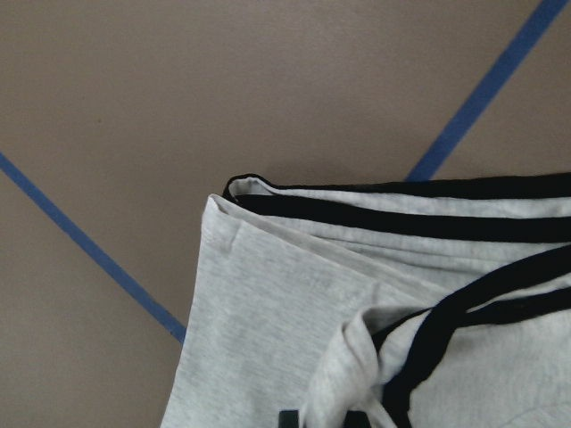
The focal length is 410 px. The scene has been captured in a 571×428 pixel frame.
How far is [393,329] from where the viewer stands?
191mm

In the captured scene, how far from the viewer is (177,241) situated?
0.257 m

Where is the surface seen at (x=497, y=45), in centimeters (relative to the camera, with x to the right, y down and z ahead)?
(9.9, -7.9, 19.3)

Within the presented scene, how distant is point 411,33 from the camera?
20.6cm

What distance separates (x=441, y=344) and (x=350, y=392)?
0.169 ft

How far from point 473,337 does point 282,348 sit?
0.096 metres

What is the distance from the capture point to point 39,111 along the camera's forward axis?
28.9 cm

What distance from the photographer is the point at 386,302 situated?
0.202 meters

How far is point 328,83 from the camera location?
222 mm

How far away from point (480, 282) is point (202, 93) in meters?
0.184

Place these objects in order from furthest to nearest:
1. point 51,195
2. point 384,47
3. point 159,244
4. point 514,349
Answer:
point 51,195 → point 159,244 → point 384,47 → point 514,349

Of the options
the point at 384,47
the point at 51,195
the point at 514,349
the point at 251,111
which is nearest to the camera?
the point at 514,349

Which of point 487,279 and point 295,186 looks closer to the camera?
point 487,279

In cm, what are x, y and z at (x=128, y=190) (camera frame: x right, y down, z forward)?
(-10.3, -1.4, 26.7)

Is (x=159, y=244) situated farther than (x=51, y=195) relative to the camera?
No

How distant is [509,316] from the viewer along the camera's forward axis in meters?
0.186

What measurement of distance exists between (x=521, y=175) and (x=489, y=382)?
0.321 ft

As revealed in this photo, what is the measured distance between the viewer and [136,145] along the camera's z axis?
26.4 cm

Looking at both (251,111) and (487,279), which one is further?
(251,111)

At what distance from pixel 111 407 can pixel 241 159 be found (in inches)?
7.48

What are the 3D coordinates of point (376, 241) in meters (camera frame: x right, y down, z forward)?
(0.047, 0.015, 0.215)

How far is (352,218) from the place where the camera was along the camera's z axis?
0.218 metres

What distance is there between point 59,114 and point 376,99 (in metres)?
0.214
